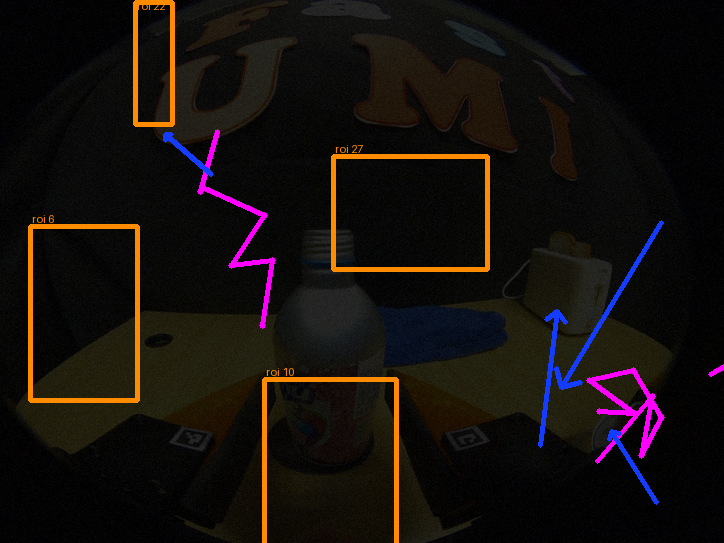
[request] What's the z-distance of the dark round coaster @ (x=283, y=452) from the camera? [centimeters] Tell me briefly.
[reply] Roughly 12.4cm from the viewpoint.
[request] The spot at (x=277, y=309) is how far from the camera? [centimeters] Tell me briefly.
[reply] That's 42.0cm.
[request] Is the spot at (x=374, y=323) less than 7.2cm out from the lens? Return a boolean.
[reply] False
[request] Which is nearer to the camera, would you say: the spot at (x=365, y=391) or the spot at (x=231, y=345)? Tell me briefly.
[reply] That would be the spot at (x=365, y=391).
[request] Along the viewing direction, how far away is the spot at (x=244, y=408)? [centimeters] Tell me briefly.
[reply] The depth is 9.3cm.
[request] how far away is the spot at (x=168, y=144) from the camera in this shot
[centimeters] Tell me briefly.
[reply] It's about 26.5cm away.
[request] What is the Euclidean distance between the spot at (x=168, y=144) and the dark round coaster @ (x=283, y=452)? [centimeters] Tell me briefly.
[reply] Approximately 52.2cm.
